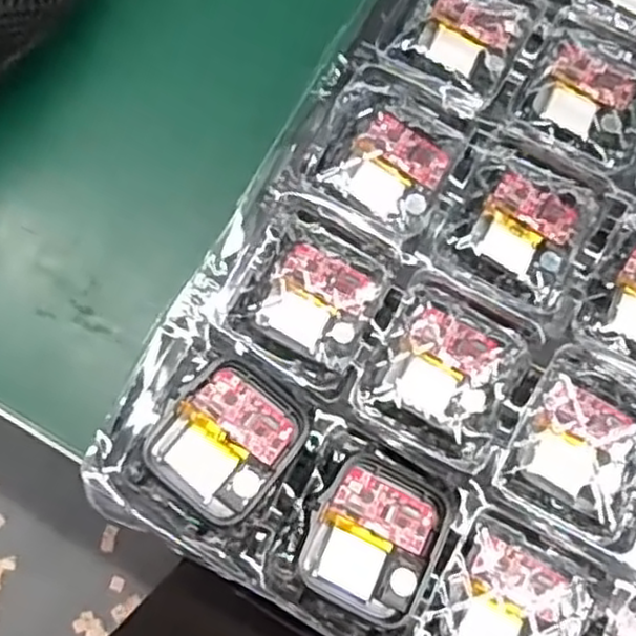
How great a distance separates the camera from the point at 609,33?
282 millimetres

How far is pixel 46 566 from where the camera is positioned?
35.62 inches

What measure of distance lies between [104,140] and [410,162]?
11.4 centimetres

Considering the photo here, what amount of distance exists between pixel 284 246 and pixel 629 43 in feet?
0.476

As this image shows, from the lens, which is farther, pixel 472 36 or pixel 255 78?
pixel 255 78

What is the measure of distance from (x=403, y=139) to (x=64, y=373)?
14.5 centimetres

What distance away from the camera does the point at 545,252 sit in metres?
0.263

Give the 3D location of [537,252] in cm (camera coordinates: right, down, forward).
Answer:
(7.4, -2.2, 26.3)

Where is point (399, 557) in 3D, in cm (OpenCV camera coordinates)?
(2.3, 7.0, 22.1)

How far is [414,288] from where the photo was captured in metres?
0.249

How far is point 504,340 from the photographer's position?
0.820 ft

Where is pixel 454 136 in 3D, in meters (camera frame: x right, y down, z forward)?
(0.046, -0.062, 0.264)

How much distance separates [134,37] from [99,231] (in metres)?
0.079

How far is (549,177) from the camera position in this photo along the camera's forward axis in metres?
0.263

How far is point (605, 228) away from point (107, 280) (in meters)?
0.174

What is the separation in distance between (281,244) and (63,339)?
8.7 cm

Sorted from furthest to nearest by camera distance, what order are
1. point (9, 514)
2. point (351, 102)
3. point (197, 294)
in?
point (9, 514) → point (351, 102) → point (197, 294)

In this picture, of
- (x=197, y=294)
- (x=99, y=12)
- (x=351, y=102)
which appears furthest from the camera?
(x=99, y=12)

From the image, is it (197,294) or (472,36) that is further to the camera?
(472,36)

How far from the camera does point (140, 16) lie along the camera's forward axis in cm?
29.7

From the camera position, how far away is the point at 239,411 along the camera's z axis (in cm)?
22.6

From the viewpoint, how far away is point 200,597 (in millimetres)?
366
